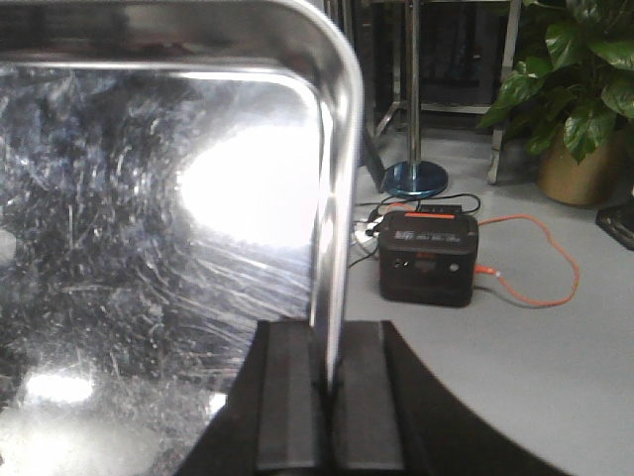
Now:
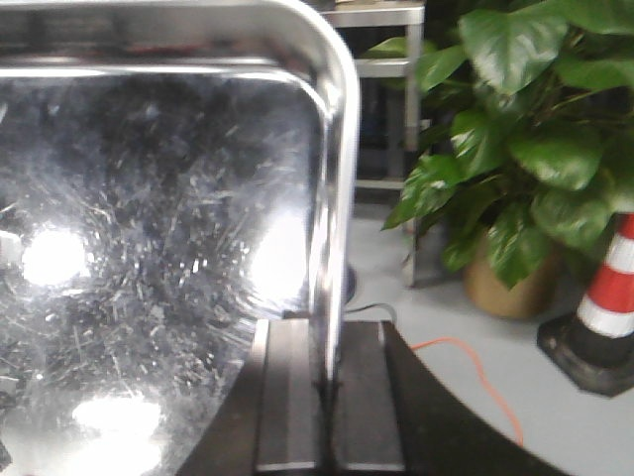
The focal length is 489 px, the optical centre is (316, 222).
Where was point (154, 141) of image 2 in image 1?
[155, 138]
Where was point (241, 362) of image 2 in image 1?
[240, 362]
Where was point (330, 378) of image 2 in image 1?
moved
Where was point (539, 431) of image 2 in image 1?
[533, 425]
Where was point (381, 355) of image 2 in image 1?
on the gripper
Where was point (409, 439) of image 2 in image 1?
on the gripper
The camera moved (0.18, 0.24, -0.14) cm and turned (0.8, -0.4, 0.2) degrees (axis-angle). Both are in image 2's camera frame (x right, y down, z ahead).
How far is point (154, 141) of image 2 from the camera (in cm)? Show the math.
In image 1: (155, 138)
Lens distortion: small
With the camera's turn undone = (155, 138) rotated by (-0.8, 0.4, -0.2) degrees = (159, 146)
Shift in x = 159 - 154 = 5 px, too small to triangulate
Depth ≈ 17.2 cm
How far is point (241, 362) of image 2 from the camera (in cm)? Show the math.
In image 1: (240, 362)
Lens distortion: small
With the camera's turn undone = (240, 362) rotated by (-0.8, 0.4, -0.2) degrees = (244, 370)
Shift in y = 370 - 362 = 8 px, too small to triangulate
Depth ≈ 16.8 cm
